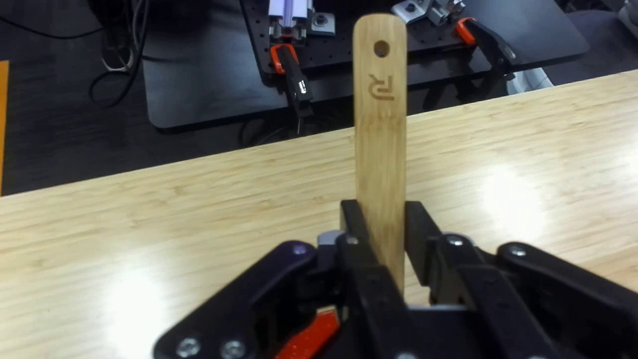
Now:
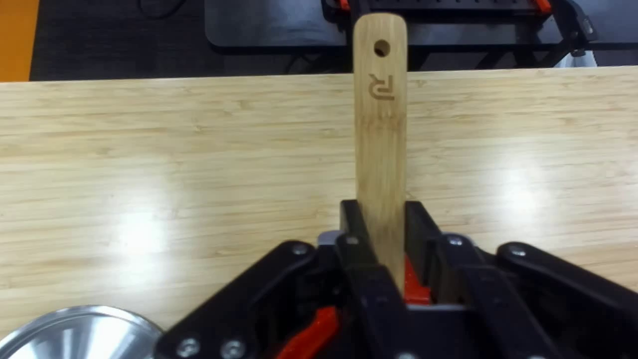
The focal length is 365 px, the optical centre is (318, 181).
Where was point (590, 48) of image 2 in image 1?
[521, 69]
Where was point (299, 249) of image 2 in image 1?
on the gripper
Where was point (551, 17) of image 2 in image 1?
[477, 47]
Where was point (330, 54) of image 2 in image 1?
[275, 115]
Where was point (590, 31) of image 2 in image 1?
[513, 56]
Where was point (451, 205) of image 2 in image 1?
hidden
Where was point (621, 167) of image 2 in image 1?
[559, 187]
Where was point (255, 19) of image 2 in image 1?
[197, 95]
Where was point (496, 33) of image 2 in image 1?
[430, 70]
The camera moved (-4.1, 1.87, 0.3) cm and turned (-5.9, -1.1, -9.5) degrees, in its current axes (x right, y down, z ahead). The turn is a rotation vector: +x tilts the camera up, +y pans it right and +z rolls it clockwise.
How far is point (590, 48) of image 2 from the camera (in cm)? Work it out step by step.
Same point in image 1: (521, 69)
Lens distortion: small
With the camera's turn undone = (521, 69) rotated by (5.9, 1.1, 9.5) degrees = (557, 63)
Parallax in x = 557 − 590 = -33 px
Pixels from centre = 557 − 318 = 239 px
Depth = (focal length × move right − pixels from centre × move ahead) / parallax = (365 × (-4.1) − 239 × 0.3) / (-33) = (-1496.5 − 71.7) / (-33) = -1568.2 / (-33) = 47.5 cm
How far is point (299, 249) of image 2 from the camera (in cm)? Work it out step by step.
Same point in image 1: it moves with the camera, so can't triangulate
Estimated depth ≈ 11.8 cm
